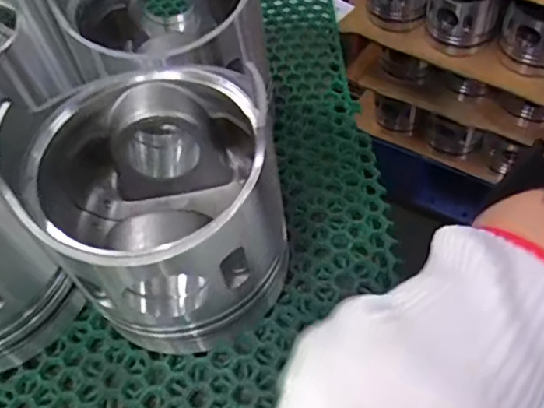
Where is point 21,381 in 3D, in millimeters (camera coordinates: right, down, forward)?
(-121, 86, 271)

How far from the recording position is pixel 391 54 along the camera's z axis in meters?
0.86

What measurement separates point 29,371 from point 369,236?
0.603 ft

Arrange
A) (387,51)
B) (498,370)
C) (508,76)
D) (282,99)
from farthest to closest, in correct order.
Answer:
1. (387,51)
2. (508,76)
3. (282,99)
4. (498,370)

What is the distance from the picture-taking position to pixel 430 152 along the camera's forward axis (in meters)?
0.96

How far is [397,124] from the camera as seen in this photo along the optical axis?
0.97 meters

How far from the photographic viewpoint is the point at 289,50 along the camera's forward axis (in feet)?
1.29

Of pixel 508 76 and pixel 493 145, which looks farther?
pixel 493 145

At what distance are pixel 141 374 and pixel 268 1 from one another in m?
0.30

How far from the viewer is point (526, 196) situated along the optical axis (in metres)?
0.21

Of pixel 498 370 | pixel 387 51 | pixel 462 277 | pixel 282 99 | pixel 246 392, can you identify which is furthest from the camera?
pixel 387 51

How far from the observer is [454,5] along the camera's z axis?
73.4cm

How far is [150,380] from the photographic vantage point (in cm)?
26.5

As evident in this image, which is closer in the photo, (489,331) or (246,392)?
(489,331)

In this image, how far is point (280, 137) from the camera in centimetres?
34.5

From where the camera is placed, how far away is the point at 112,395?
263 mm

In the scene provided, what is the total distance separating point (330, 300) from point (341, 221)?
0.157ft

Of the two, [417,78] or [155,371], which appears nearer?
[155,371]

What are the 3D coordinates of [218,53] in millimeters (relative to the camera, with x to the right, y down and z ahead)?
(-29, -80, 296)

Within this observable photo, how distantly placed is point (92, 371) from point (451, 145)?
2.593 ft

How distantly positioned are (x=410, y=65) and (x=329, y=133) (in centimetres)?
57.3

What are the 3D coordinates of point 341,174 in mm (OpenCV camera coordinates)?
(41, -17, 323)

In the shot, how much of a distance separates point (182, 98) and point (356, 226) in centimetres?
11.6
